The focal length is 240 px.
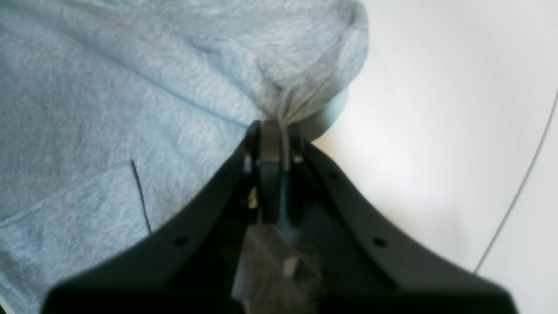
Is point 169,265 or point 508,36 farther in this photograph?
point 508,36

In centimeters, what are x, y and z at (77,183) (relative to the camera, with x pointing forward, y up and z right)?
(19.2, -2.1, -16.3)

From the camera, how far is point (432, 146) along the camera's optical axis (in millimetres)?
140

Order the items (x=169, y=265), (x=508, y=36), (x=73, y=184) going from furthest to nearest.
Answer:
(x=73, y=184)
(x=508, y=36)
(x=169, y=265)

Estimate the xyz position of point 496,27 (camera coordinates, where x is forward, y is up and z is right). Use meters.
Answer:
(0.135, 0.074, 0.124)

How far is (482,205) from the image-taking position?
133mm

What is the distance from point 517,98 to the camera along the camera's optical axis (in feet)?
0.432

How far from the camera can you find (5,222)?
8.08 inches

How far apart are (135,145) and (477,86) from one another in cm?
22.6

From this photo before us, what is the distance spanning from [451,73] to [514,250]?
0.343 feet

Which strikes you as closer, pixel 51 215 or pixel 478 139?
pixel 478 139

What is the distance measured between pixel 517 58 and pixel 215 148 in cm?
18.3

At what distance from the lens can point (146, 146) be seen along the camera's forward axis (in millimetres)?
173

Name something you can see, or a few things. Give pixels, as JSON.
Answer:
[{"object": "thin cable", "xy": [521, 188]}]

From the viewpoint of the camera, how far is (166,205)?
175 millimetres

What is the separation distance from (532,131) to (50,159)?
0.342 m

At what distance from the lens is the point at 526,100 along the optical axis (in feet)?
0.428

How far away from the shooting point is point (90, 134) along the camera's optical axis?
0.615ft
